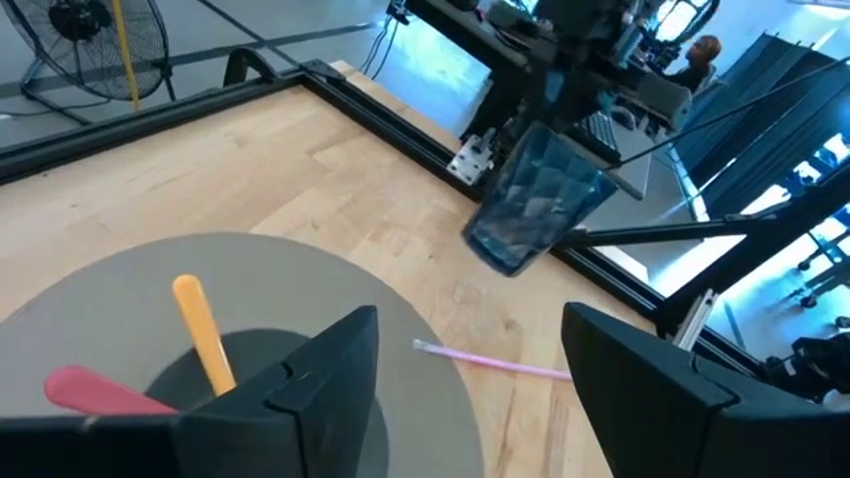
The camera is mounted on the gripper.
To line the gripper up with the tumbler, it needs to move 7.6 centimeters to the right.
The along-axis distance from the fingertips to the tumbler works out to 24.8 centimeters.
